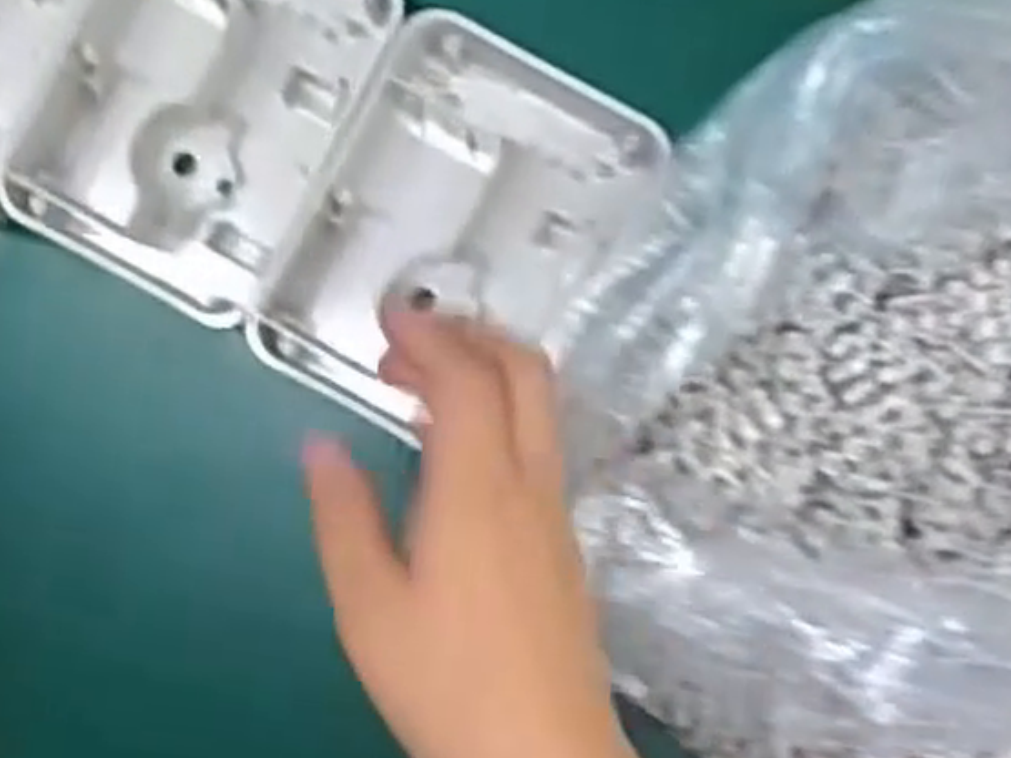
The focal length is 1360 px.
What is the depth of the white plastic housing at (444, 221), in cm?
45.6
